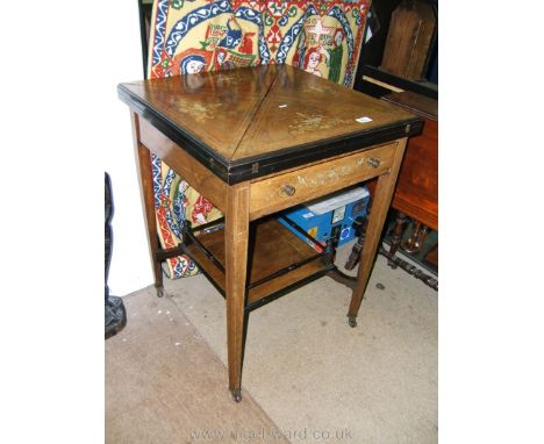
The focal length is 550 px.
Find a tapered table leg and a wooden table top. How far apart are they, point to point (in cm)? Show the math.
Tapered table leg: at (236, 280), depth ≈ 149.5 cm
Wooden table top: at (264, 119), depth ≈ 148.7 cm
Offset across the image ≈ 44.0 cm
Depth offset = 149.5 - 148.7 = 0.8 cm
Distance = √(offset across the image² + depth offset²) = √(44.0² + 0.8²) = 44.0 cm
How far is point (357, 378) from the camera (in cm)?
189.4
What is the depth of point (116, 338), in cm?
196.3
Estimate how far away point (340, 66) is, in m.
2.237
